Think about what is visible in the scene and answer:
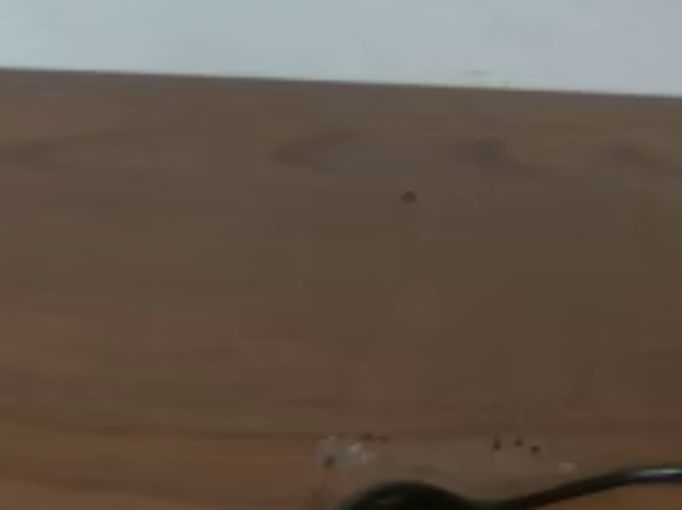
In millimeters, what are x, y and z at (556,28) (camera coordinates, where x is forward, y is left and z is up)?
(583, -109, 118)

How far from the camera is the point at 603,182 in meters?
0.53

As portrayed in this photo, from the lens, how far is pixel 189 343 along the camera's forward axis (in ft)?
1.31

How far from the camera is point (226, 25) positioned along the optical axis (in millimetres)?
577

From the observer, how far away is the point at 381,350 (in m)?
0.41

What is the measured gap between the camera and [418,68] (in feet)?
1.95

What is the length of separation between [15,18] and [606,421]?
37.4 cm

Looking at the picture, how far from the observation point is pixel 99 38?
0.58m

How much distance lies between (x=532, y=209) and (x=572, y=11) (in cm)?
13.2

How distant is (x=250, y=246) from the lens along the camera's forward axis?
0.46 meters

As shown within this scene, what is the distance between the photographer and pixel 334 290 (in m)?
0.44

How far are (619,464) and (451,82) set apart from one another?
0.28 m

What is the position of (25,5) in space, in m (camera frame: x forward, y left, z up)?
(0.569, 0.171, 0.135)

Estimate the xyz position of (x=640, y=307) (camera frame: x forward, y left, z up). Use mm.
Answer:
(446, -115, -20)

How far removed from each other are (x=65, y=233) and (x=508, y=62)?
26.3cm

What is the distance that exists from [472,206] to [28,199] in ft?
0.66

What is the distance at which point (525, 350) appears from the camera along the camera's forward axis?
1.362 ft
